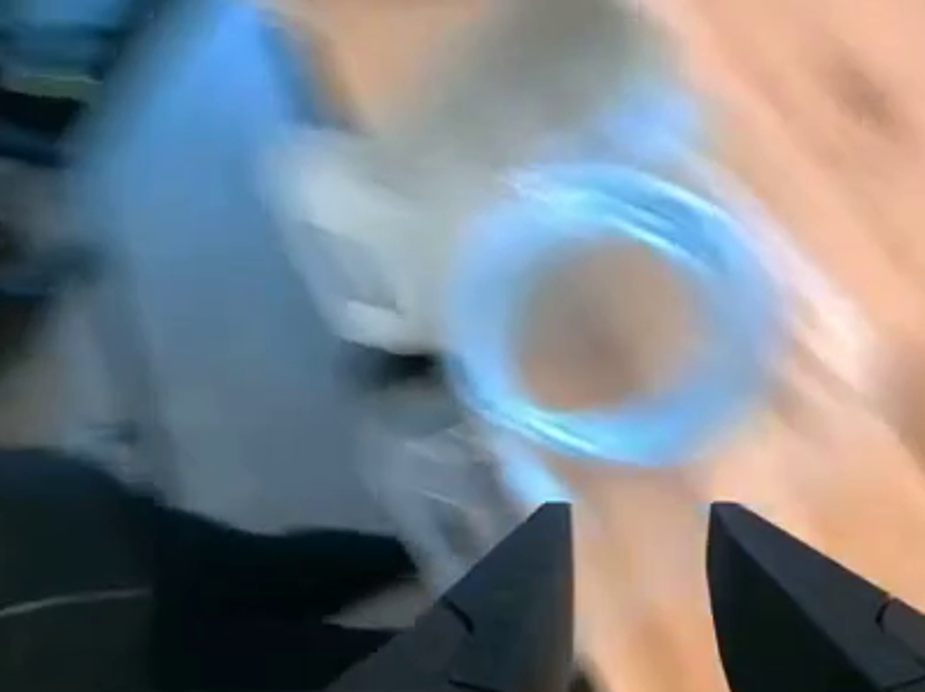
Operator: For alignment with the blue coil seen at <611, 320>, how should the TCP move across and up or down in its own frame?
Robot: Go 0.6 centimetres to the right and 3.9 centimetres down.
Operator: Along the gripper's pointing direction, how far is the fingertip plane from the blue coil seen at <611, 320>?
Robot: Roughly 27.5 centimetres ahead of the tips.
